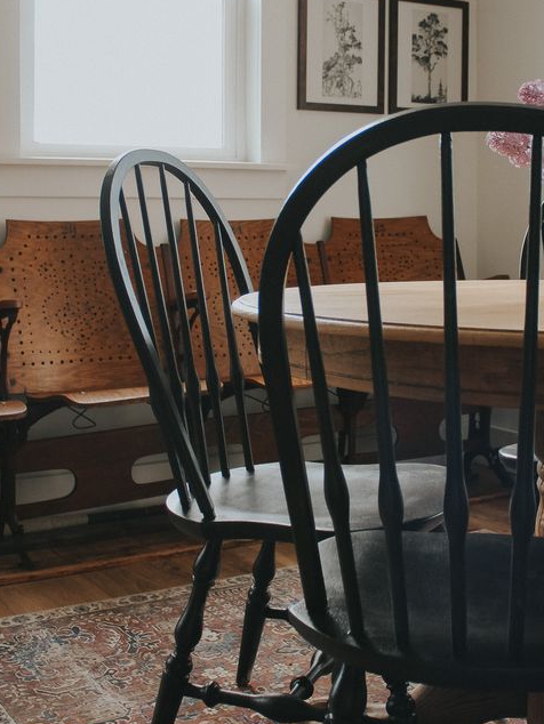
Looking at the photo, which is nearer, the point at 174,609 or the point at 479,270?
the point at 174,609

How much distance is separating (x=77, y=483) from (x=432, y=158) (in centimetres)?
200

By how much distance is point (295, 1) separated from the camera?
4014mm

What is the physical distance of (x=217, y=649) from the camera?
2.43 metres

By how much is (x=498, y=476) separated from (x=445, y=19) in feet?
6.08

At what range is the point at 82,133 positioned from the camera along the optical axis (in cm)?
373

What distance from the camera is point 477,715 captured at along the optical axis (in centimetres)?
174

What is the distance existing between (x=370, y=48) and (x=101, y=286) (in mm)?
1532

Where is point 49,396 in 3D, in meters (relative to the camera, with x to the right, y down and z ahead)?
(-0.63, 0.10, 3.19)

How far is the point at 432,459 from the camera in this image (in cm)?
395

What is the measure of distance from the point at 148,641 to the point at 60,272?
1.33 meters

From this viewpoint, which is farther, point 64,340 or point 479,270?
point 479,270

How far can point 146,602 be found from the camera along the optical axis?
2.77 m

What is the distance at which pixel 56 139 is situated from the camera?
368cm

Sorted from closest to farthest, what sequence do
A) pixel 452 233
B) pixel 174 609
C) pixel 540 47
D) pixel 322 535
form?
pixel 452 233
pixel 322 535
pixel 174 609
pixel 540 47

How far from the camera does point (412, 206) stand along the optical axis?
14.4ft

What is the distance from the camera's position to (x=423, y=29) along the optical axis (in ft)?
14.2

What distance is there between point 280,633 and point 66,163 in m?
1.76

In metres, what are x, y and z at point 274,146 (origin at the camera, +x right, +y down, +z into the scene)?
(0.01, -0.78, 3.98)

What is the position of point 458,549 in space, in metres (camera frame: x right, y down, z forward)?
(0.18, 0.18, 1.07)

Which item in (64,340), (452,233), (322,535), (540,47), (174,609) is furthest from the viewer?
(540,47)

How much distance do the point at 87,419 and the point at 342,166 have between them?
2.65 metres
